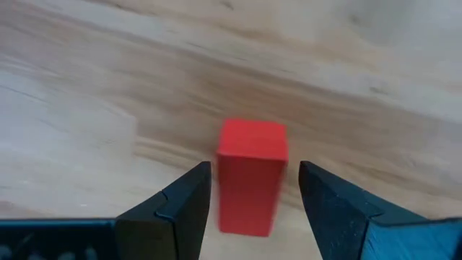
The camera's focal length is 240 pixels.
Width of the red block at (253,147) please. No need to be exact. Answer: roughly 3 centimetres
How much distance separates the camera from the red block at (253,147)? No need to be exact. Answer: Roughly 10 centimetres from the viewpoint.
